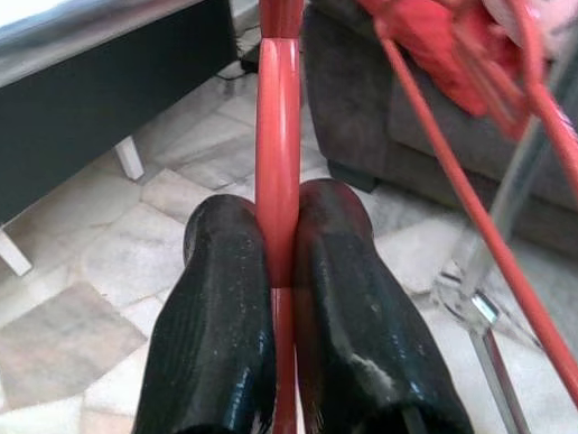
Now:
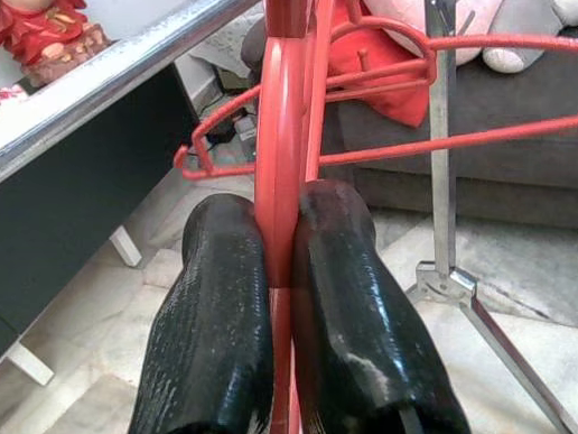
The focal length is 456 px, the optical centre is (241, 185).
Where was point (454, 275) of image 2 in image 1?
[476, 300]
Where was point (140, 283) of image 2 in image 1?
[137, 198]
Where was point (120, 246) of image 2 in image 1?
[124, 155]
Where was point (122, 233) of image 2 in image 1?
[129, 144]
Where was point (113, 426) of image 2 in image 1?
[79, 334]
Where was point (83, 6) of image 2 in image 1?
out of view
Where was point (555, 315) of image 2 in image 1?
hidden
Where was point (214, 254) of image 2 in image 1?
on the gripper
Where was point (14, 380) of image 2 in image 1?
out of view
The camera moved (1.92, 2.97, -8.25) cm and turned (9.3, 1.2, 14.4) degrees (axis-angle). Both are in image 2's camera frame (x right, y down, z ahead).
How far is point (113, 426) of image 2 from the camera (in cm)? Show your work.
Same point in image 1: (79, 334)
Lens distortion: small
Corrected for the turn = (79, 334) rotated by (-9.3, -1.2, -14.4) degrees = (111, 463)
Shift in y = 463 - 426 = 37 px
Pixels from centre = 463 - 185 = 278 px
Depth = (focal length × move down - pixels from centre × move ahead) / shift = (456 × 2.97 - 278 × (-8.25)) / 37 = (1354.32 - (-2293.5)) / 37 = 3647.82 / 37 = 98.6 cm
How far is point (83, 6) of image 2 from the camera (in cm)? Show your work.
Same point in image 1: out of view, so can't triangulate
Depth ≈ 126.2 cm
